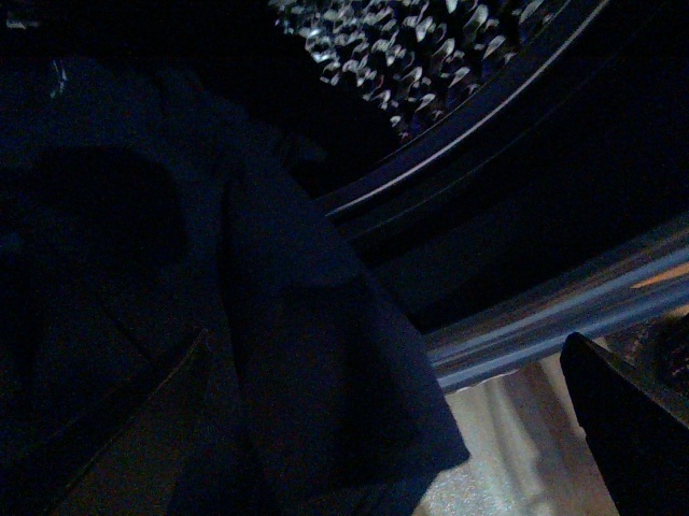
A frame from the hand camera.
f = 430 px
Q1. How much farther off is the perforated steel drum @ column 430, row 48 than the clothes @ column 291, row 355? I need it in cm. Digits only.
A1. 17.5

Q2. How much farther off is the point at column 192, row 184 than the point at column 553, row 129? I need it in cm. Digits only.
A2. 4.0

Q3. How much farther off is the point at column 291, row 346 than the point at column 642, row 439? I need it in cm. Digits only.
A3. 10.8

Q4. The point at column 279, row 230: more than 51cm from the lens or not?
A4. Nope

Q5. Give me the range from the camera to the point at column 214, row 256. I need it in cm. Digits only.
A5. 21.3

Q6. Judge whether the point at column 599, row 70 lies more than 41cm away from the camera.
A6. Nope

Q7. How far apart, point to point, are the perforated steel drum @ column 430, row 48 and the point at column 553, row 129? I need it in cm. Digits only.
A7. 20.7

